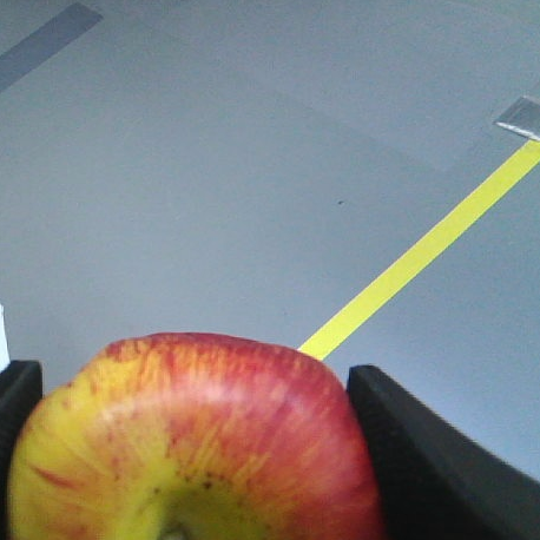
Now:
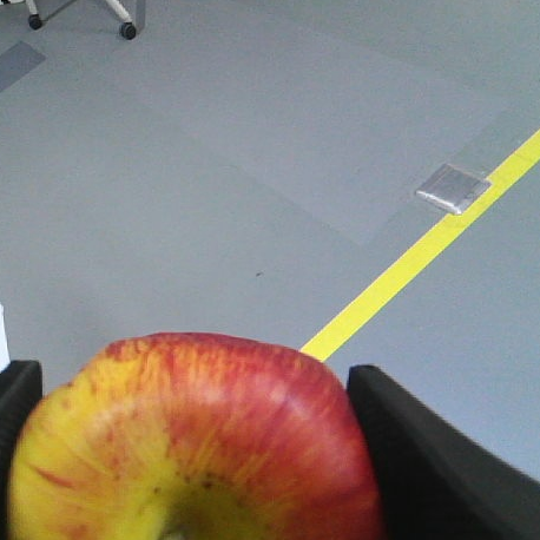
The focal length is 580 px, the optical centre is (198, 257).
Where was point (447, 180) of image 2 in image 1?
[525, 111]
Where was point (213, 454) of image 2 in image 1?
moved
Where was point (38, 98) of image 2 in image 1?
[98, 54]
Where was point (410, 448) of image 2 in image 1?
on the gripper
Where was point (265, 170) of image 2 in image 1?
[338, 109]
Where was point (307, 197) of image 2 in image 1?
[383, 132]
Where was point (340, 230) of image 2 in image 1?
[420, 160]
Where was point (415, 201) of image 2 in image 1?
[495, 130]
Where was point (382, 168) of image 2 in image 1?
[458, 102]
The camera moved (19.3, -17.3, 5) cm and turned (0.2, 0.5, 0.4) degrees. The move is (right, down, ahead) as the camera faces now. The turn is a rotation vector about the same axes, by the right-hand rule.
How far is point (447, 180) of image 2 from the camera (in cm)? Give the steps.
Same point in image 1: (525, 111)
Lens distortion: small
Without the rotation = (525, 111) rotated by (-0.2, -0.5, -0.4) degrees = (517, 112)
Shift in x = 517 - 447 = 70 px
Pixels from centre = 517 - 198 = 319 px
Depth = (focal length · move right - pixels from centre · move ahead) / shift = (580 · 19.3 - 319 · 5) / 70 = (11194 - 1595) / 70 = 9599 / 70 = 137.1 cm
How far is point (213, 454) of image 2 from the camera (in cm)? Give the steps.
Same point in image 1: it moved, so can't triangulate
Estimated depth ≈ 9.8 cm
